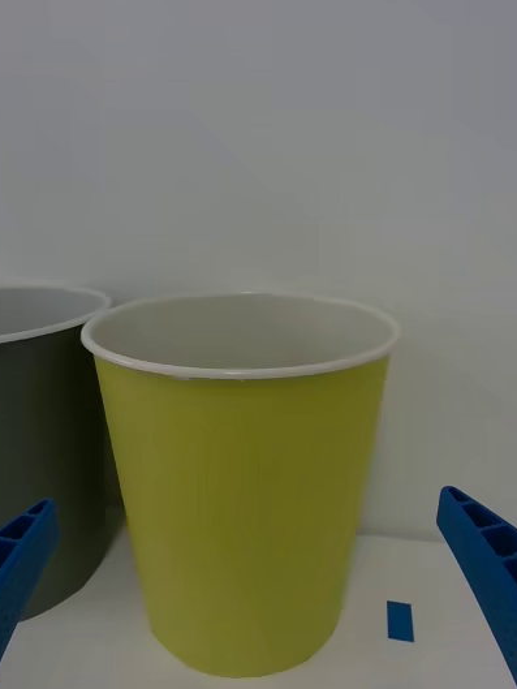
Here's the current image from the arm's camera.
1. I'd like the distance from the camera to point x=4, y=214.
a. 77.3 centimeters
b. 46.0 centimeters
b
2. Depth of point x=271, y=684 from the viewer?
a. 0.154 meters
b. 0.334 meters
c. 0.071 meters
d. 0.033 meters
b
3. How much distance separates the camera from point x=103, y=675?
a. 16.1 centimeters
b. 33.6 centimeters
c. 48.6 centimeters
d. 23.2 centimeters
b
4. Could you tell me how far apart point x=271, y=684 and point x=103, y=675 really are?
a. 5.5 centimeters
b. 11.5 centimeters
b
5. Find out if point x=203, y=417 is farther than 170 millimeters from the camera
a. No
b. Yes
b
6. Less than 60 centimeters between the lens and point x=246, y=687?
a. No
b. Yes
b
